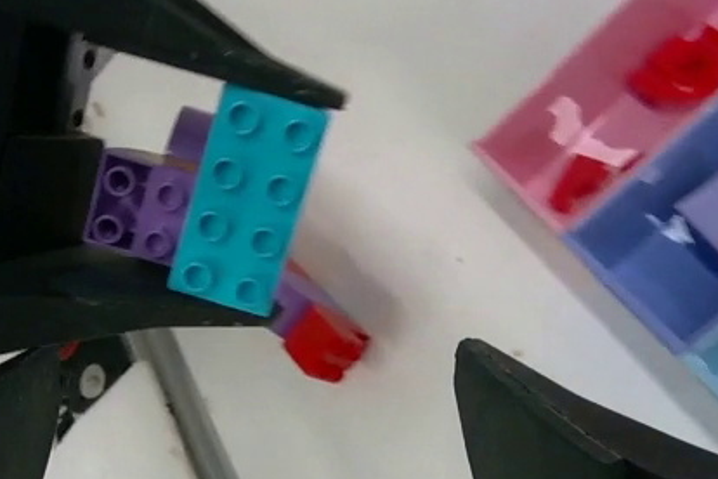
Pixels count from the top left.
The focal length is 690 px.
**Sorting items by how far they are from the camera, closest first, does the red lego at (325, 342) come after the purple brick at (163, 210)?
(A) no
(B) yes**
B

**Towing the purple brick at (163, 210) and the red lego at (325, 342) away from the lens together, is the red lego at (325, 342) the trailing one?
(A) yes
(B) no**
B

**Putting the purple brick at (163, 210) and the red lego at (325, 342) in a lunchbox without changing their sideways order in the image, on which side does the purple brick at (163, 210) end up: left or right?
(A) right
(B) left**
B

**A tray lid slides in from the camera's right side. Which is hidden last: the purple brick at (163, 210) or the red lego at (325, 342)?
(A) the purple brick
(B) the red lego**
A

